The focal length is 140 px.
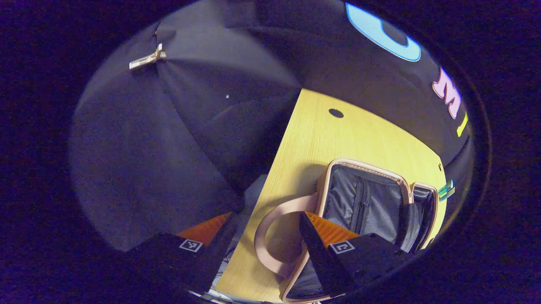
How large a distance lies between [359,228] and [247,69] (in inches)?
20.67

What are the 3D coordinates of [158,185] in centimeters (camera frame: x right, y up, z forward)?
(-30.0, -9.3, 26.3)

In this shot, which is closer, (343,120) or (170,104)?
(170,104)

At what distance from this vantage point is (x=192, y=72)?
250 mm

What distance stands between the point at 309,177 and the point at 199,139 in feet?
1.059

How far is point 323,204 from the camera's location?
163 mm

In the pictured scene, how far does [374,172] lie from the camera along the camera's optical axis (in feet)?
0.632

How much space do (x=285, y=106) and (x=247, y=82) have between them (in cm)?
22.2

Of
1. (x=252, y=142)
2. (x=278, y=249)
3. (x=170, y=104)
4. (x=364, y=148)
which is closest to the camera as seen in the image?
(x=278, y=249)

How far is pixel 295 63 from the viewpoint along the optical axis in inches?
14.78

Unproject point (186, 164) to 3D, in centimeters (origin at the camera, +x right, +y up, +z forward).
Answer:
(-23.7, -3.2, 32.8)

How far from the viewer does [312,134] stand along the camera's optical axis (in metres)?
0.337

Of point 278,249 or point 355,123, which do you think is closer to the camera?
point 278,249

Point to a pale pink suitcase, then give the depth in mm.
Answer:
[363,166], 193 mm

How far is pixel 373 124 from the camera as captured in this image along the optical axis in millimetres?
399

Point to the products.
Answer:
(446, 191)

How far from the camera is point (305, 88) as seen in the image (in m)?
0.492

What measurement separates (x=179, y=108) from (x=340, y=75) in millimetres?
522

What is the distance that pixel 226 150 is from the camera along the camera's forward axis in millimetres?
459

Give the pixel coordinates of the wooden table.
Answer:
(321, 135)
